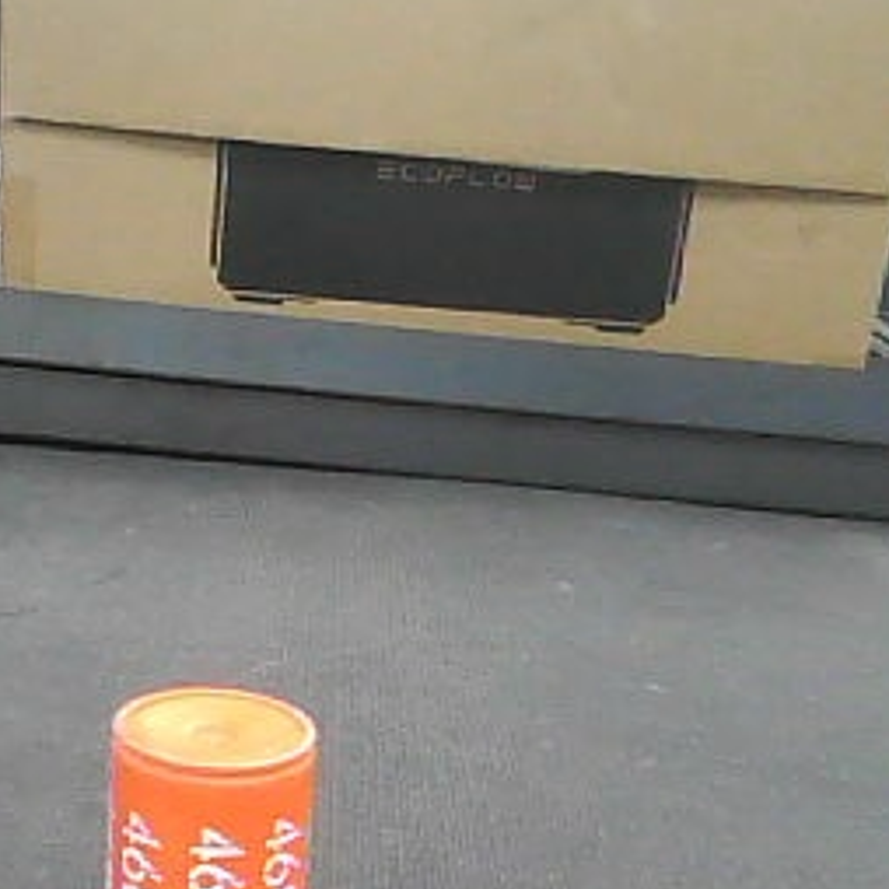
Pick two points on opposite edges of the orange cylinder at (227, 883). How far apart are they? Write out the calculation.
Actual span ≈ 4.5 cm
Endpoints: (105, 879), (308, 886)
Span in pixels = √((308 − 105)² + (886 − 879)²) = 203 px
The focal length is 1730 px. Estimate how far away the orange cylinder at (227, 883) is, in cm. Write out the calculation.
Distance from the camera = focal length × actual span / span in pixels = 1730 × 4.5 / 203 = 38.3 cm
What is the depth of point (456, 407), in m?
0.902
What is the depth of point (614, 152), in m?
0.879
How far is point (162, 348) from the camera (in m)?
0.894
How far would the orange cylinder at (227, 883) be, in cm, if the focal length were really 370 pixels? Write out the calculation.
Distance from the camera = focal length × actual span / span in pixels = 370 × 4.5 / 203 = 8.2 cm
